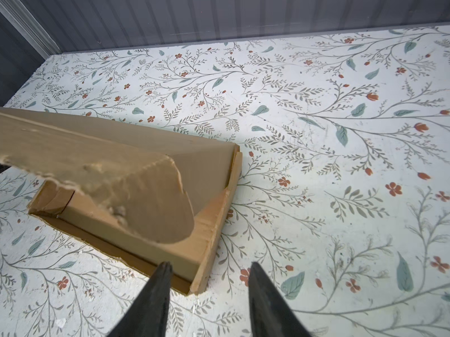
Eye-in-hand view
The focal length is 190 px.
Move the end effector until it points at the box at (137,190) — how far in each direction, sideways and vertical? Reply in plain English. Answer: In the plane at right angles to the fingers, the tool must move to align with the box at (137,190) by 0.029 metres to the left and 0.041 metres up.
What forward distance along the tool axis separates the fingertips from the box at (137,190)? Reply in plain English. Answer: The approach-axis offset between the TCP and the box at (137,190) is 0.007 metres.
